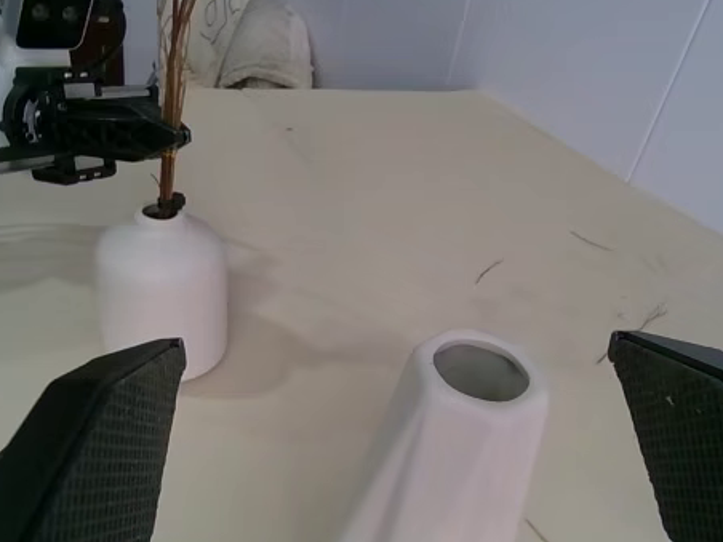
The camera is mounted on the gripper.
What distance is pixel (x=69, y=11) from the camera at? Answer in a sentence.

It's about 339 mm away.

From this vantage point, how far off is the cone at (x=439, y=520)? Tell me briefly.

218 mm.

Verify: pixel (x=155, y=259) has smaller depth from the camera than pixel (x=519, y=120). (yes/no)

Yes

For this image, determine the depth of pixel (x=290, y=326). Answer in a sentence.

The camera is 438 mm from pixel (x=290, y=326).

Along the viewing direction, how far away is pixel (x=461, y=445)? Tell me briefly.

205 mm, roughly.

Which of these two is further from the camera: pixel (x=656, y=77), pixel (x=490, y=275)? Tell me briefly.

Probably pixel (x=656, y=77).

how far is the cone at (x=439, y=520) from pixel (x=490, y=275) in real life
Tell me briefly.

Roughly 354 mm in a straight line.

Give me the direct distance from pixel (x=290, y=326) to pixel (x=461, y=445). Answer in a sentence.

I get 248 mm.

